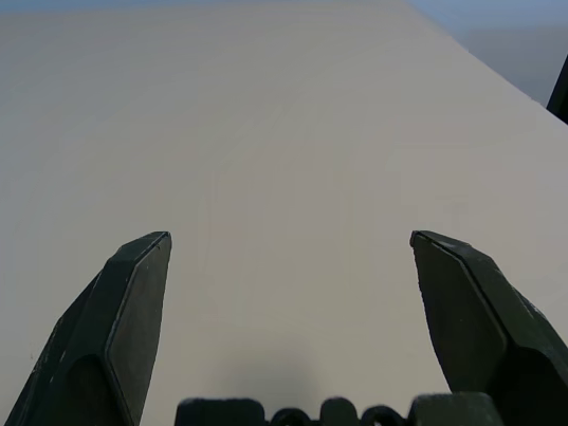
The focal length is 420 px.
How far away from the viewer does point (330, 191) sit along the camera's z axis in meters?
0.329

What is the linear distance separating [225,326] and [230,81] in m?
0.399

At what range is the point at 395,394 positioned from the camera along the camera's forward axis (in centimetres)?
19.3

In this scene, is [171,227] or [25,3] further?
[25,3]

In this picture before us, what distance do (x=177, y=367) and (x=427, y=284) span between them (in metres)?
0.139

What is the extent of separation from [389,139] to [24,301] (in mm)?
326

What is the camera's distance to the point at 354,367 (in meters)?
0.205

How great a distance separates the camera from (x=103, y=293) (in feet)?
0.295

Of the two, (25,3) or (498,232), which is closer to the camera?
(498,232)

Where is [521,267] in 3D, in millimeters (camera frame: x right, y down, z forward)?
(146, 34, 261)

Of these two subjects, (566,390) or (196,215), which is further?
(196,215)

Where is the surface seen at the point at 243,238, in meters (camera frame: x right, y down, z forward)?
(-0.028, 0.017, 0.283)

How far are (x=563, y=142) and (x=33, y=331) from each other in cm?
44.8

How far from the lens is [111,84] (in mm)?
549

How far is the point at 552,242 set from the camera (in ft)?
0.918

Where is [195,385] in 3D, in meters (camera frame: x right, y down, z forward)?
(-0.043, 0.083, 0.195)

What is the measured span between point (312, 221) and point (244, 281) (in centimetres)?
7.4

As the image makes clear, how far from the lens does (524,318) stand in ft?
0.276

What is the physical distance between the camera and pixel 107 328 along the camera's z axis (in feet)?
0.264

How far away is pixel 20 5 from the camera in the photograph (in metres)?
0.898

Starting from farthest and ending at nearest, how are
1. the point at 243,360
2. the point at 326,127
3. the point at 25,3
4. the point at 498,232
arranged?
1. the point at 25,3
2. the point at 326,127
3. the point at 498,232
4. the point at 243,360

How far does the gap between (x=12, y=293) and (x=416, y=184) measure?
294 millimetres

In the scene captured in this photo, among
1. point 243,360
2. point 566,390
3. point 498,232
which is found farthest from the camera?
point 498,232
